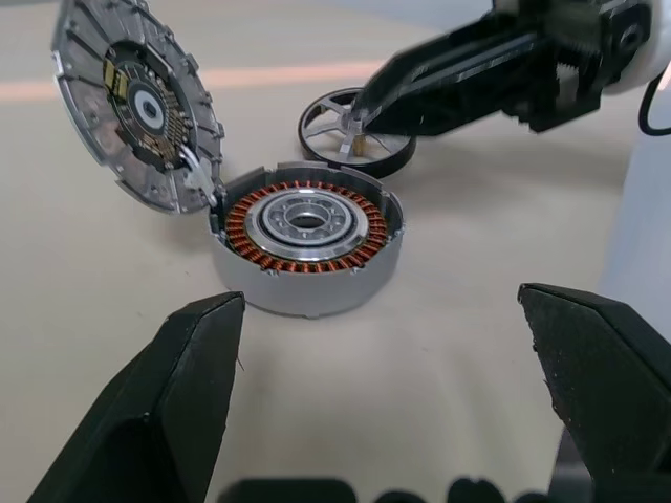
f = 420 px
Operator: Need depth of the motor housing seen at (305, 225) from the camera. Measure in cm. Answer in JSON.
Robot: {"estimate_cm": 18.2}
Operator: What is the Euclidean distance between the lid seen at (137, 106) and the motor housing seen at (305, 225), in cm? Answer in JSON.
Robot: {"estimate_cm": 7.9}
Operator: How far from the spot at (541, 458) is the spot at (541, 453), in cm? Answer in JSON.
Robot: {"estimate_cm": 0.2}
